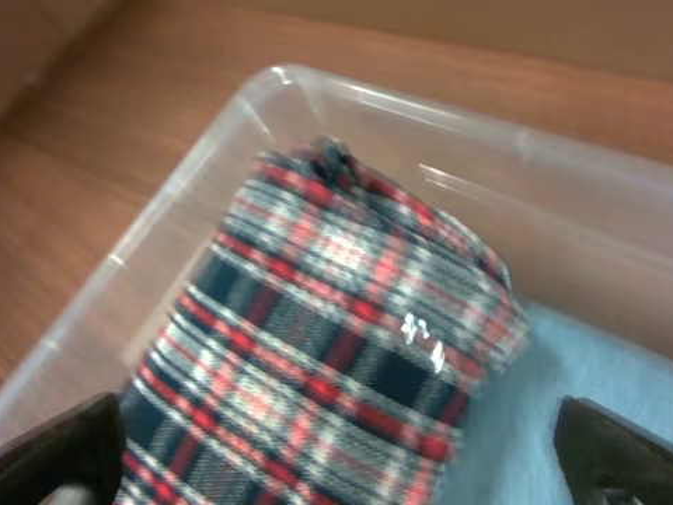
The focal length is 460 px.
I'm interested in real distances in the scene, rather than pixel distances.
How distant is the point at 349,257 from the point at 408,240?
26 mm

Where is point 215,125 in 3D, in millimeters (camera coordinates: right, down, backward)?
(-65, -69, -247)

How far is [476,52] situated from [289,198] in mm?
277

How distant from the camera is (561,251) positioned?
8.52 inches

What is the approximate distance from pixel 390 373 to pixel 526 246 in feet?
0.35

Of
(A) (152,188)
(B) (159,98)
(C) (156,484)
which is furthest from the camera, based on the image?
(B) (159,98)

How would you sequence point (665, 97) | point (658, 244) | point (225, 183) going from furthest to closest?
point (665, 97) → point (225, 183) → point (658, 244)

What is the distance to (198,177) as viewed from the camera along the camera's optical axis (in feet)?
0.79

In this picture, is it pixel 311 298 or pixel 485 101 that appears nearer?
pixel 311 298

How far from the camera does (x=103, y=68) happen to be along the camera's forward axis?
1.973 ft

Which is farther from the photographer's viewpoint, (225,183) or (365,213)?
(225,183)

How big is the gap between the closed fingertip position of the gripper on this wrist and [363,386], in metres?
0.09

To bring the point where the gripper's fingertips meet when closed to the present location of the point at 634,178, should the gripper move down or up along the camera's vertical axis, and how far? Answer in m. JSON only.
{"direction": "up", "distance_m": 0.060}

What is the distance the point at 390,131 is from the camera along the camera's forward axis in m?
0.22

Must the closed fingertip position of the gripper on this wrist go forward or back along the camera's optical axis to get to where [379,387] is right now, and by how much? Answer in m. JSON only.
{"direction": "forward", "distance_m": 0.086}

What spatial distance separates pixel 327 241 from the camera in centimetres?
19.7

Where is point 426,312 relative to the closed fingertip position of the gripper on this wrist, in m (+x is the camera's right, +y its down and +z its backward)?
(0.034, -0.010, -0.088)

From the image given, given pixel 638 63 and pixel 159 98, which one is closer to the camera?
pixel 638 63

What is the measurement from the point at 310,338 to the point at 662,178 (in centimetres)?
14.4

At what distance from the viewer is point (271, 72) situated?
0.24 metres

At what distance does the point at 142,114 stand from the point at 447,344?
47.3 centimetres

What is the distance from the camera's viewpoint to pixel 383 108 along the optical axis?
0.21 m

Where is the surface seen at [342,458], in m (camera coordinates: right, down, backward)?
(0.003, 0.082, -0.180)

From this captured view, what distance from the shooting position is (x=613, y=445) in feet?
0.24

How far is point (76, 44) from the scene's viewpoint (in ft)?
2.17

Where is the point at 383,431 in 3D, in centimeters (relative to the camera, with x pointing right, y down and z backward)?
(1.9, 7.1, -17.9)

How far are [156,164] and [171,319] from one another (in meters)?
0.29
